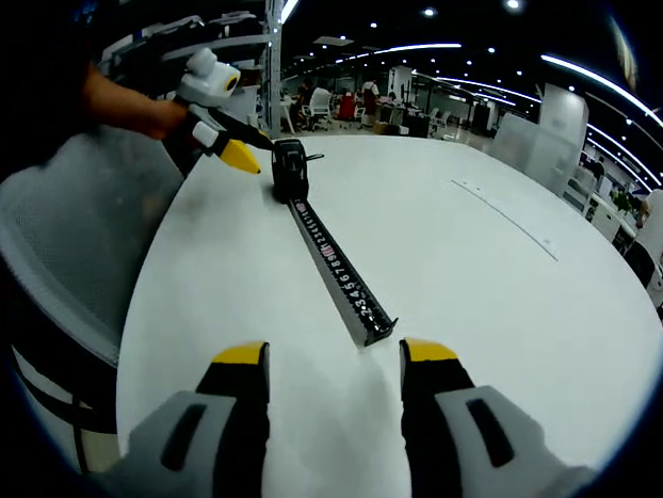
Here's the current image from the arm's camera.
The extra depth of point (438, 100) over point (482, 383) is four hundred thirty-two centimetres.
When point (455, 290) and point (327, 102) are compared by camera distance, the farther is point (327, 102).
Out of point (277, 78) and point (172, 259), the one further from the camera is point (277, 78).
